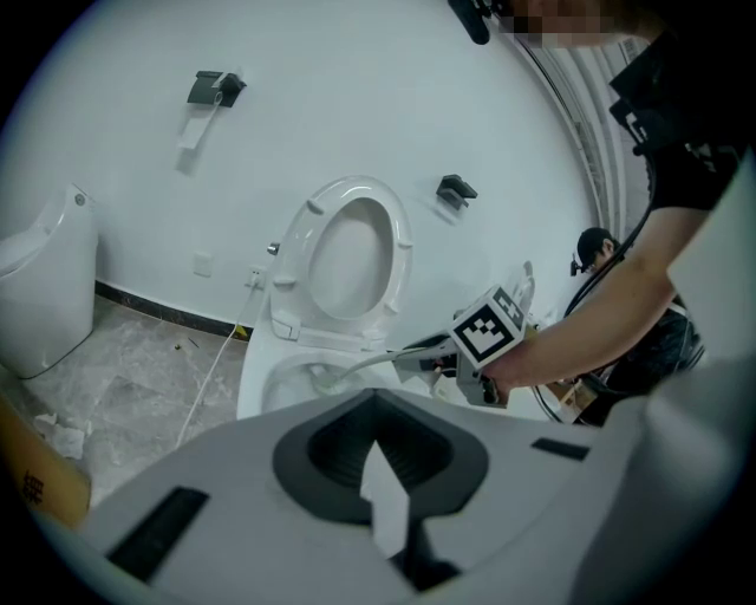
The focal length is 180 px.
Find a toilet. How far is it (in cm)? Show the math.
Position in the image: (343, 265)
Endpoints: (266, 286), (392, 323)
Apparent size = sqrt((392 - 266)^2 + (323 - 286)^2) = 131 px
Physical size: about 34.9 cm
Distance = focal length * physical size / apparent size = 180 * 34.9 / 131 = 48.0 cm
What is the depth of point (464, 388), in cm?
21.0
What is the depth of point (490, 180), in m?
0.821
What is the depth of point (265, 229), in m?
0.623
